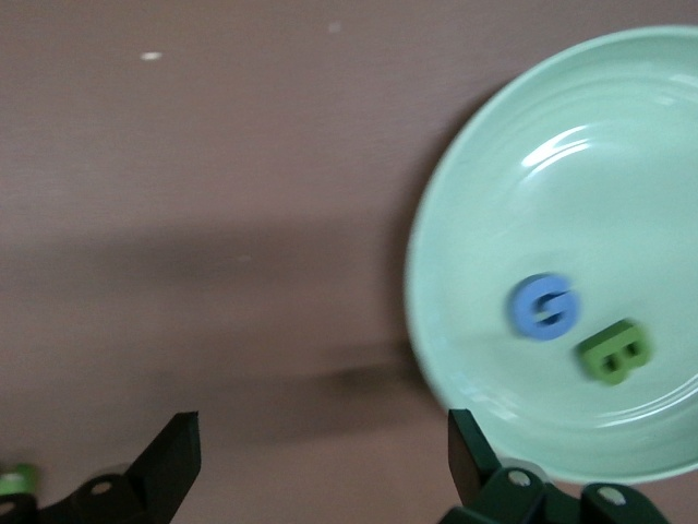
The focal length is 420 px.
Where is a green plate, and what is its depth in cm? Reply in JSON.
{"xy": [568, 180], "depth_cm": 19.1}
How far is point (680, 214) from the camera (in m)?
0.195
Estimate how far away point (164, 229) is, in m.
0.197
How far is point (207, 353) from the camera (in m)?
0.208
